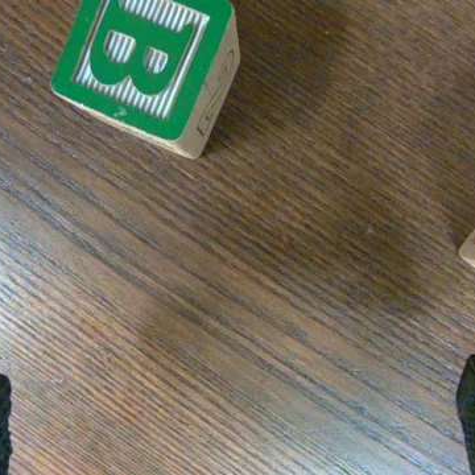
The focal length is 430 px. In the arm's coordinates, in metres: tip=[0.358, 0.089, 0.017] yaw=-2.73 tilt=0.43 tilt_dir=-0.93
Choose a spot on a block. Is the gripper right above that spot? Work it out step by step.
Block: at (151, 54)
Spot straight below the gripper: (227, 354)
Offset right in the image ≈ -0.014 m
Offset up in the image ≈ 0.071 m
Image right, in the arm's axes = (cos(yaw), sin(yaw)) = (cos(-2.73), sin(-2.73)) = (-0.916, -0.400)
Image up, in the arm's axes = (-sin(yaw), cos(yaw)) = (0.400, -0.916)
Move = offset right · image right + offset up · image up = -0.014 · (-0.916, -0.400) + 0.071 · (0.400, -0.916) = (0.041, -0.059) m
New position = tip + move = (0.358, 0.089) + (0.041, -0.059) = (0.399, 0.030) m
Distance to move = √(0.041² + (-0.059)²) = 0.072 m
Lined up (within 0.02 m)? 0.072 ≥ 0.02, so no
